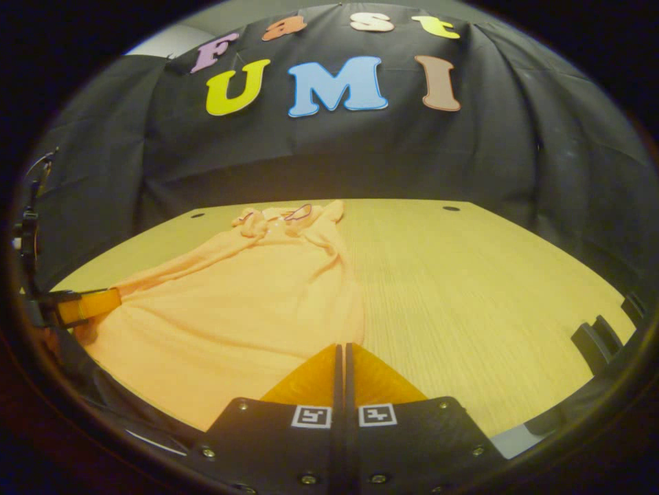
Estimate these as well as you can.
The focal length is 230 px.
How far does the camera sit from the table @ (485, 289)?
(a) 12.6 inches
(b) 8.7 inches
b
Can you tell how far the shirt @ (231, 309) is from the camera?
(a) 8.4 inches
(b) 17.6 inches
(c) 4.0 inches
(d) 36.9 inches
a
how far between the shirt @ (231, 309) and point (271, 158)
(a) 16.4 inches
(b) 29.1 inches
b
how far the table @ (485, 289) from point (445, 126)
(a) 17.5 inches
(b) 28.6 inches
b
